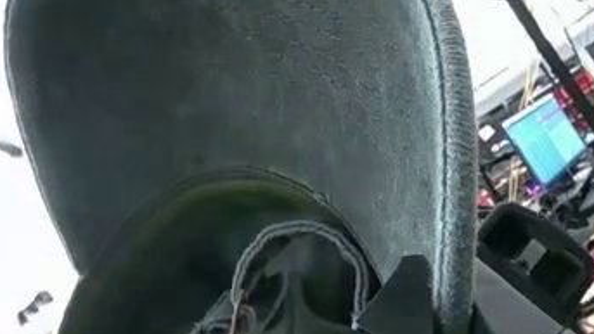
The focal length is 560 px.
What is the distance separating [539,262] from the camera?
0.29m

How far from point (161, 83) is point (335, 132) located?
0.172 feet

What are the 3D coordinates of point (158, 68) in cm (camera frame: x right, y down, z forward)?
(-3.8, -2.8, 16.9)

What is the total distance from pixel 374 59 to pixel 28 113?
0.316 ft

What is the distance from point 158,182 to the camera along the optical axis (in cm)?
18.2

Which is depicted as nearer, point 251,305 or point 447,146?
point 447,146

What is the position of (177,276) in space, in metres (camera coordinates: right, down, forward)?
(-0.035, 0.034, 0.180)

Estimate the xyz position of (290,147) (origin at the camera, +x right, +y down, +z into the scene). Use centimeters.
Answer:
(-0.1, -0.6, 17.0)

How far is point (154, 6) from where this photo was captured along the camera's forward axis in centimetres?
16.1

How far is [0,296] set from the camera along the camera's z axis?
159.51 inches

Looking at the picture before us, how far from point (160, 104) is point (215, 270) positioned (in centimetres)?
5.3

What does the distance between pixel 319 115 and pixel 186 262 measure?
6.3cm

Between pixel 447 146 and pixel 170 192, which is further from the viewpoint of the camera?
pixel 170 192

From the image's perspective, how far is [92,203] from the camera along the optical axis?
17.8cm

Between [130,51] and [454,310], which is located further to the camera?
[130,51]

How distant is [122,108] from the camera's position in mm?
173

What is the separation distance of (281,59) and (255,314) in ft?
0.25

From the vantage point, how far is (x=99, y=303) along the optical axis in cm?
16.7

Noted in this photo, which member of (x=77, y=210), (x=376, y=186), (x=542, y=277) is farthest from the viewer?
(x=542, y=277)

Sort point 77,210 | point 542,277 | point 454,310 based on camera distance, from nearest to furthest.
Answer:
point 454,310
point 77,210
point 542,277

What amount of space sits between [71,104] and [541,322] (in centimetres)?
14.1

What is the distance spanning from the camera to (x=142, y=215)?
181 mm

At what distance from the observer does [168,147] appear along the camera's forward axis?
0.18m
